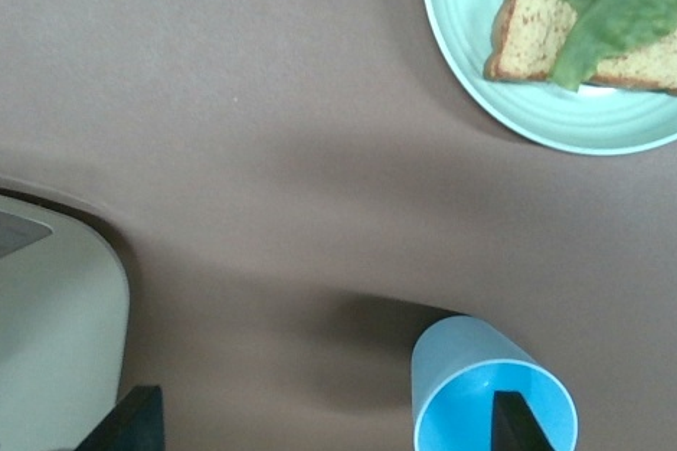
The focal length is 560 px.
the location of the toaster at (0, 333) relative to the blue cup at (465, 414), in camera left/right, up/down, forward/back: 18.7 centimetres to the left, 7.9 centimetres up and 13.9 centimetres back
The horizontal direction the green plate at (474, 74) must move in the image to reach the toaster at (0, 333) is left.
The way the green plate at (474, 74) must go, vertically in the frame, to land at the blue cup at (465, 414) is down.
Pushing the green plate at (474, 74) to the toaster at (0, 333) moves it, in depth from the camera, closer
